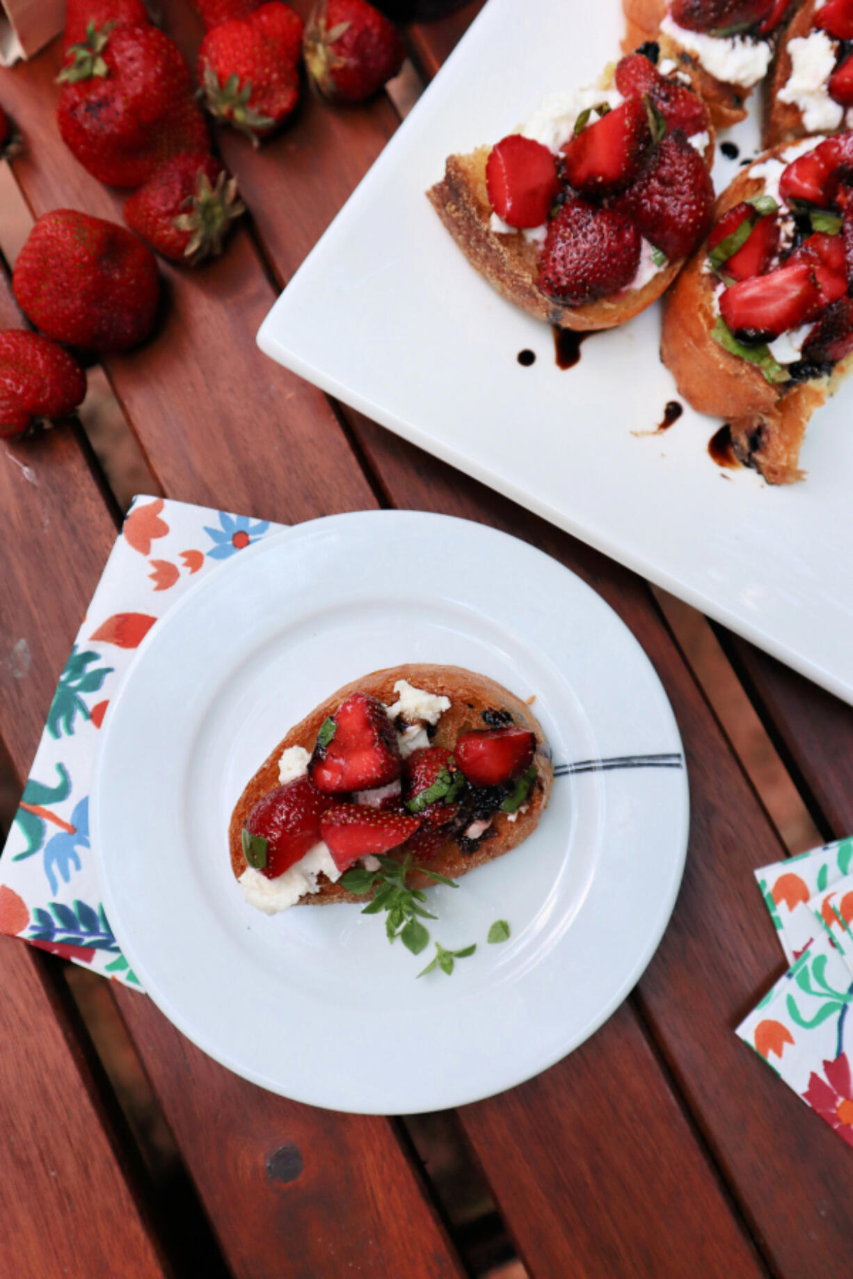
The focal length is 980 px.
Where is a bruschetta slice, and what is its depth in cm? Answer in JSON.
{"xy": [390, 786], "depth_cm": 29.0}
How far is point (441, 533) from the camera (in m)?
0.32
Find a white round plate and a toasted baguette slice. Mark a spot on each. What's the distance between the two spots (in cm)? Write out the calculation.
White round plate: at (344, 957), depth ≈ 31.8 cm
Toasted baguette slice: at (447, 734), depth ≈ 30.9 cm
Gap in the image plane ≈ 8.0 cm
Depth gap = 31.8 − 30.9 = 0.9 cm
Total distance = √(gap in the image plane² + depth gap²) = √(8.0² + 0.9²) = 8.1 cm
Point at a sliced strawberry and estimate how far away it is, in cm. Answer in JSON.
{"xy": [671, 197], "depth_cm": 30.2}
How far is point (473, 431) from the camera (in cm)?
32.4
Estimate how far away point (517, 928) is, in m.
0.32
